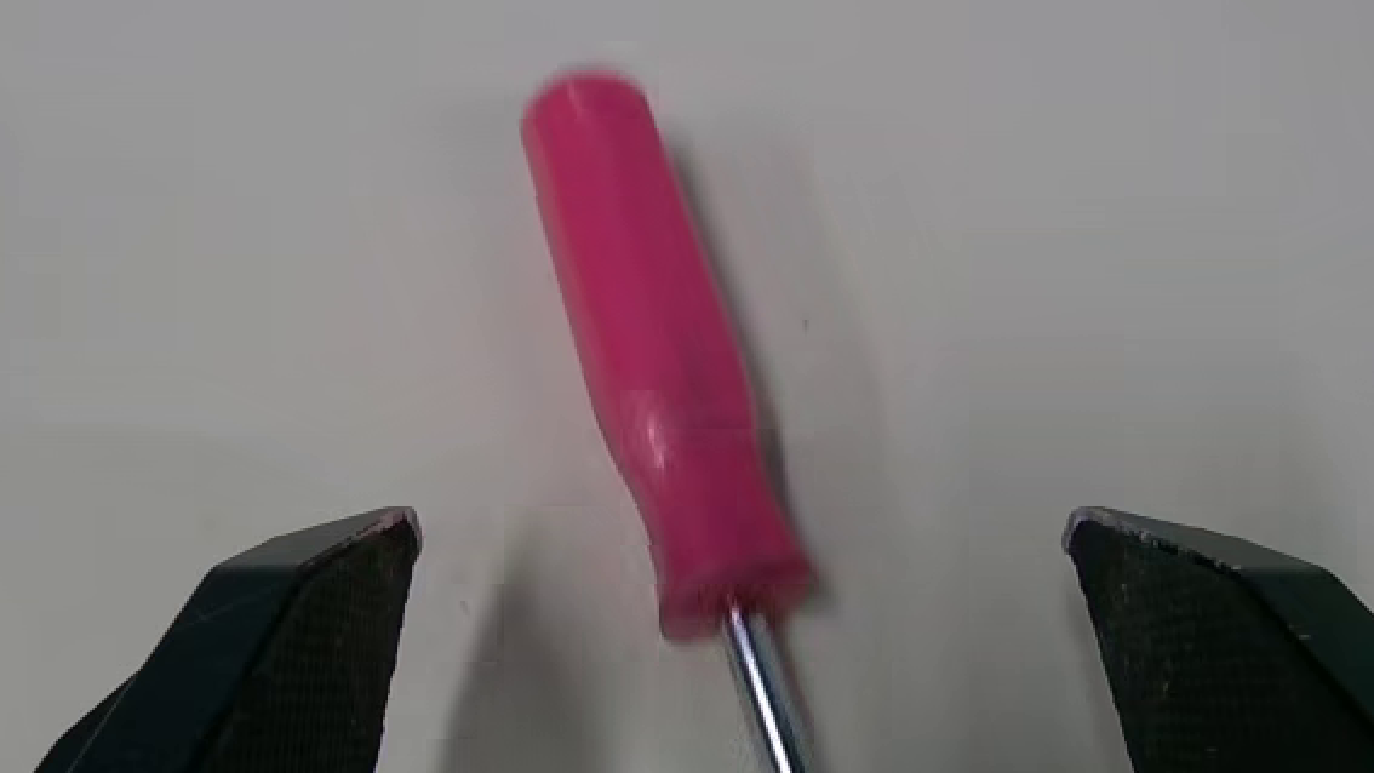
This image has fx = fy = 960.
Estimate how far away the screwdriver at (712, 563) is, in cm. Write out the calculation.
Actual span ≈ 1.7 cm
Opposite edges: (656, 581), (793, 539)
Span in the image = √((793 − 656)² + (581 − 539)²) = 143 px
Depth = focal length × actual span / span in the image = 960 × 1.7 / 143 = 11.4 cm
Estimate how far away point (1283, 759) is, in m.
0.07
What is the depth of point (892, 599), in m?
0.12
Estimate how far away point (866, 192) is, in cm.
15.1
